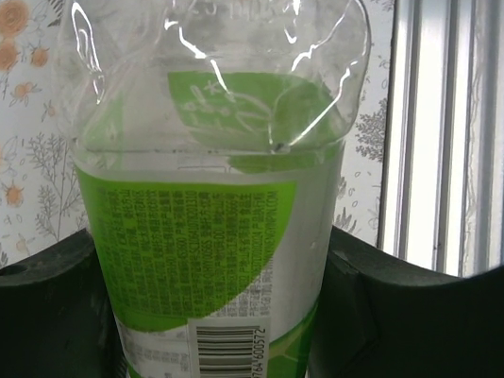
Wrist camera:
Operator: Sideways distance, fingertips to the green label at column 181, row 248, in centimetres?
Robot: 0.6 centimeters to the left
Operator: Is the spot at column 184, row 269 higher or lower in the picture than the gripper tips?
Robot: lower
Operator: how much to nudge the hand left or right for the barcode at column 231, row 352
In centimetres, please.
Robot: 0.4 centimeters to the right
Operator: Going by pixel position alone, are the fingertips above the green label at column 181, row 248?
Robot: yes
